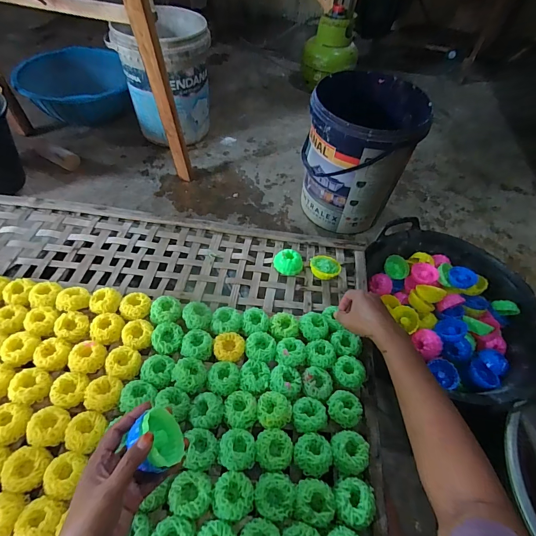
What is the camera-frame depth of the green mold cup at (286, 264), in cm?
69.2
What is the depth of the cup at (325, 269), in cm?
69.5
